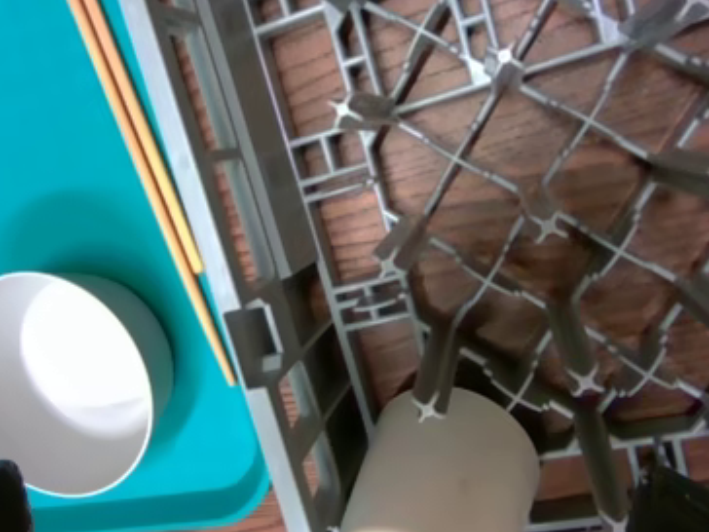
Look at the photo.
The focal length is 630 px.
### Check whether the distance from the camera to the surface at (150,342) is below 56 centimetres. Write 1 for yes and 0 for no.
1

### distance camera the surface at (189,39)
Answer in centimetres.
~23.2 centimetres

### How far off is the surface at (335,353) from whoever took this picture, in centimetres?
~30.5 centimetres

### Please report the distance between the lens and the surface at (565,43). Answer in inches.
~10.4 inches

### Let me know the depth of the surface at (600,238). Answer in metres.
~0.258 metres

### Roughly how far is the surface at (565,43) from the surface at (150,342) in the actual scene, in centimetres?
~23.2 centimetres

